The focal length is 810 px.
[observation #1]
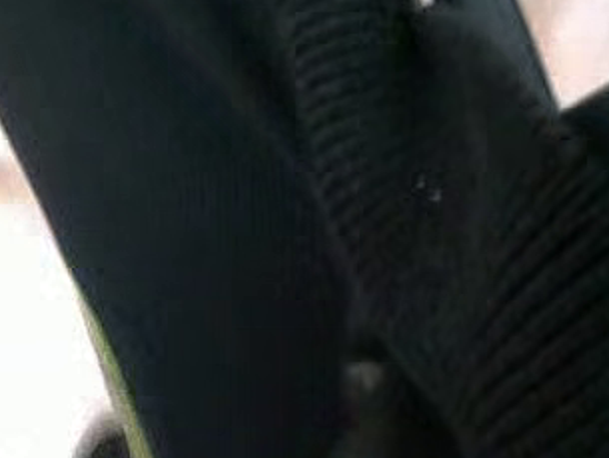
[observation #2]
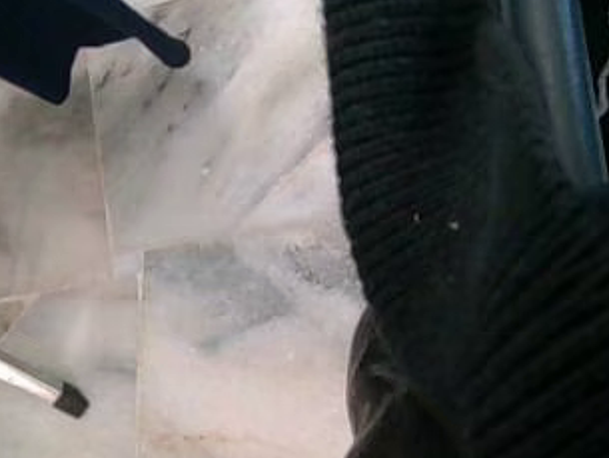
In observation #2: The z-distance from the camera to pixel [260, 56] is 0.92 meters.
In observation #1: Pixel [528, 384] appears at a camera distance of 0.06 meters.
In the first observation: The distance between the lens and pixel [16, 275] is 0.81 meters.
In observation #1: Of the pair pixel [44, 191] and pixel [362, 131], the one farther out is pixel [44, 191].
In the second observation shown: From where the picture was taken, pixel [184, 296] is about 0.88 meters away.
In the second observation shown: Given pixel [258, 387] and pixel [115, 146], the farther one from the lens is pixel [115, 146].
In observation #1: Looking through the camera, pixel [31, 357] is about 0.79 meters away.
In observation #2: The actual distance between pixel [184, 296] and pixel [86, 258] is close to 0.14 meters.
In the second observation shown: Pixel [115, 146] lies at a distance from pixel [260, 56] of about 0.20 meters.
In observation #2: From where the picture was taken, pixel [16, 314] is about 0.97 meters away.
